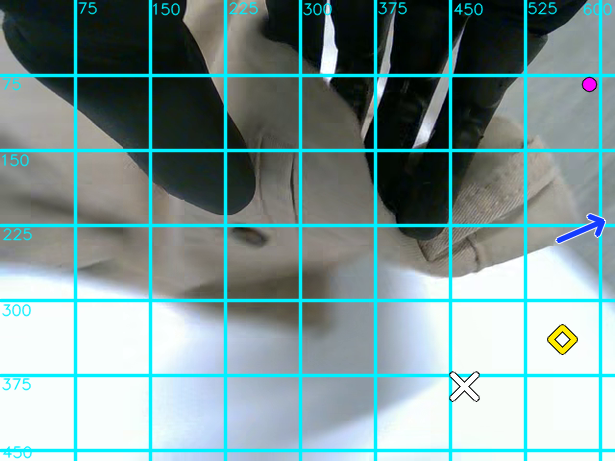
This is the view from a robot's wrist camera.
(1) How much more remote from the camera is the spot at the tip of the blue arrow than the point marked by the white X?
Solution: 26.4 cm
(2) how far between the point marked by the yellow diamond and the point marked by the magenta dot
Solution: 41.0 cm
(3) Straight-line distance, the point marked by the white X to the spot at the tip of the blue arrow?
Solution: 43.2 cm
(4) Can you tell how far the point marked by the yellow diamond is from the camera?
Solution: 36.3 cm
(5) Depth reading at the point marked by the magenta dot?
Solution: 55.4 cm
